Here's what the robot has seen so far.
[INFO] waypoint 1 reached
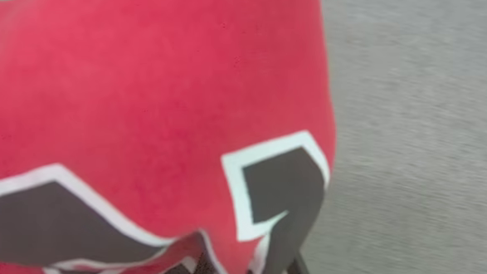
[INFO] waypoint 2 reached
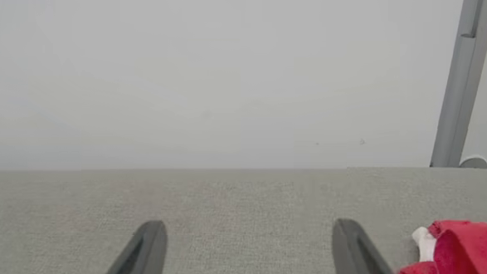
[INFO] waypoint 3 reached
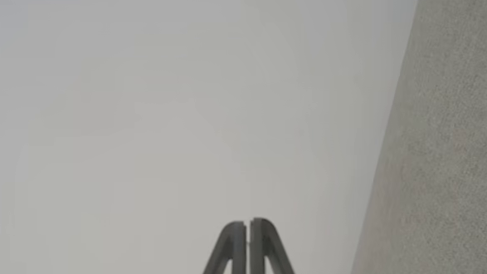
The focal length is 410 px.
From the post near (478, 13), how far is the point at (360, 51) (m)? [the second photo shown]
Roughly 0.182 m.
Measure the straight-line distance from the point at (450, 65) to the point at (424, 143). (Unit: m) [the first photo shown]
Roughly 0.051 m.
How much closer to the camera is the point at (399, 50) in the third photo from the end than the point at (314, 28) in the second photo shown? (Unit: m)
0.309 m.
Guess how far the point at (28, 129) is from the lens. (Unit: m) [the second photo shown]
Roughly 0.606 m.
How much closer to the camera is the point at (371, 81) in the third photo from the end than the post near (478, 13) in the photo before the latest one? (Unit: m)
0.354 m.
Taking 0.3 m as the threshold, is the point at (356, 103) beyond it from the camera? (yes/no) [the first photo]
No.
